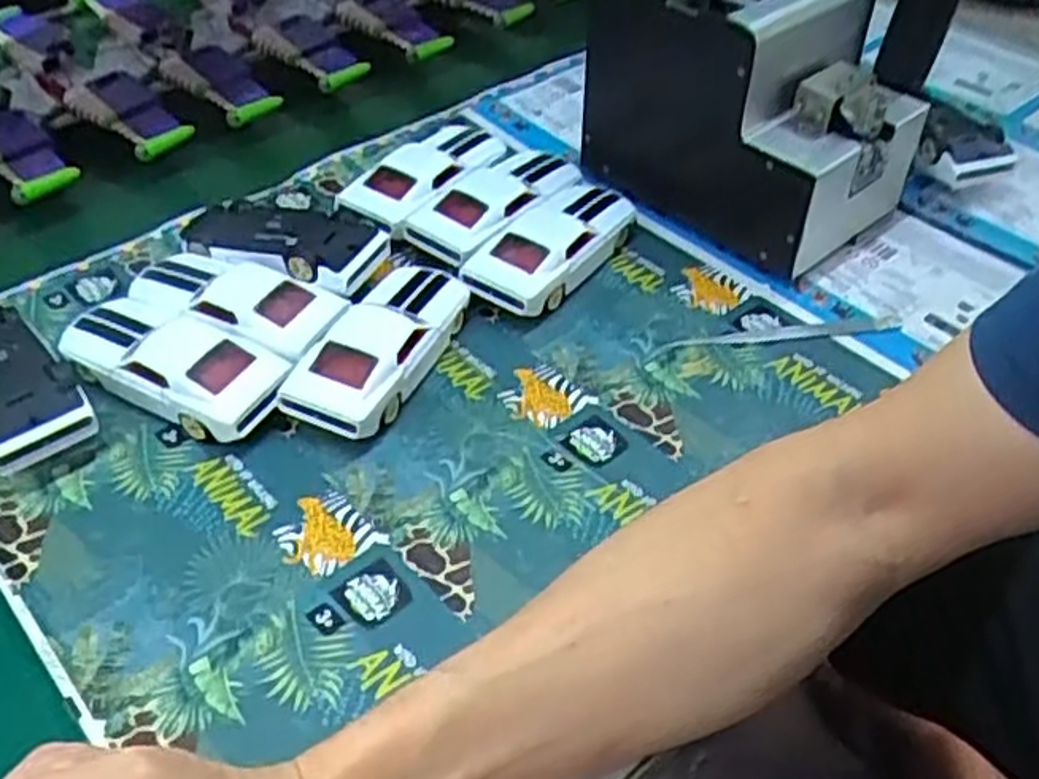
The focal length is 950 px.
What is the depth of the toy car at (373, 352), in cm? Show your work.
Endpoints: (434, 268), (320, 428)
True size ≈ 10.7 cm
Size in pixels = sqrt((434 - 320)^2 + (428 - 268)^2) = 196 px
Distance from the camera = focal length * true size / size in pixels = 950 * 10.7 / 196 = 51.9 cm
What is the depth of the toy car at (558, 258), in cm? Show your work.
Endpoints: (491, 303), (610, 189)
True size ≈ 10.1 cm
Size in pixels = sqrt((610 - 491)^2 + (303 - 189)^2) = 165 px
Distance from the camera = focal length * true size / size in pixels = 950 * 10.1 / 165 = 58.2 cm
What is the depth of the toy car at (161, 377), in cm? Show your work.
Endpoints: (77, 316), (271, 413)
True size ≈ 11.6 cm
Size in pixels = sqrt((271 - 77)^2 + (413 - 316)^2) = 217 px
Distance from the camera = focal length * true size / size in pixels = 950 * 11.6 / 217 = 50.8 cm
